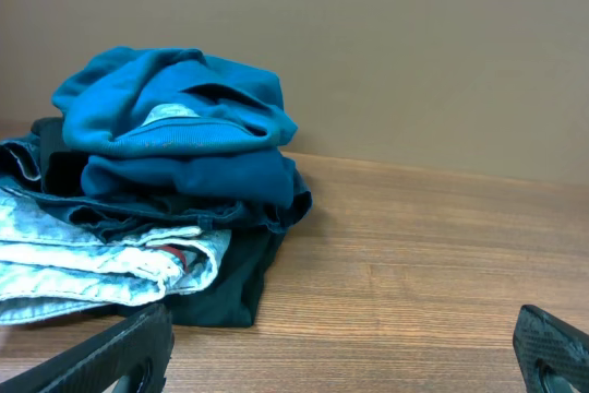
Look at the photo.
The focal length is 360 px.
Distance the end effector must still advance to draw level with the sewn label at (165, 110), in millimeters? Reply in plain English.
The axial distance from the jaws to the sewn label at (165, 110) is 217 millimeters.
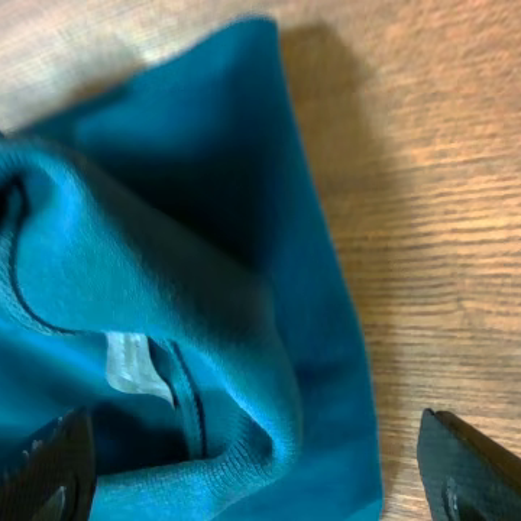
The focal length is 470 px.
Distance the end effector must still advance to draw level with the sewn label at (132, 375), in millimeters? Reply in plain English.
The axial distance from the jaws to the sewn label at (132, 375) is 48 millimeters.
